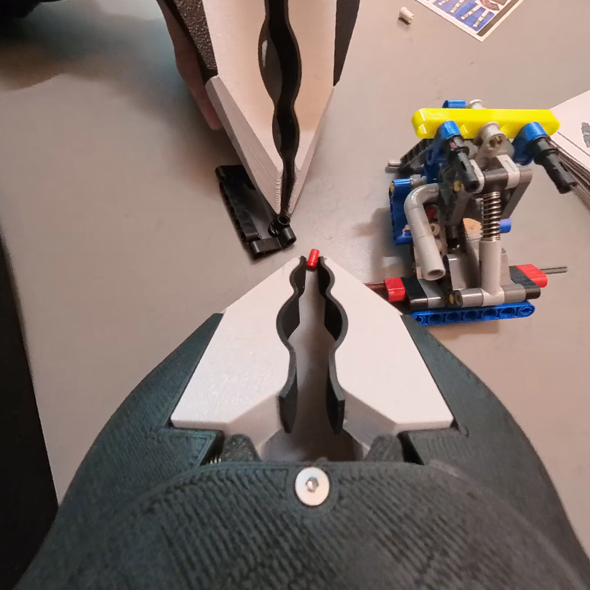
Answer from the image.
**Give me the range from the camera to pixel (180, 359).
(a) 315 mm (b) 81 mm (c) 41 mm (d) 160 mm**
b

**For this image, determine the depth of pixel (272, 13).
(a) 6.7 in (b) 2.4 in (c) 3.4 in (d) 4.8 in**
d

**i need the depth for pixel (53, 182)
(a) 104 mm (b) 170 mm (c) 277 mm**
b

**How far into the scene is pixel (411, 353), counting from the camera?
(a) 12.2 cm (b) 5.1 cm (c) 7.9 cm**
c

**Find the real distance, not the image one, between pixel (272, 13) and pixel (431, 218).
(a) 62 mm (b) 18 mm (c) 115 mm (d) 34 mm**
c

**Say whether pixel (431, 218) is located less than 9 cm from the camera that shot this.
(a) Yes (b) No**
b

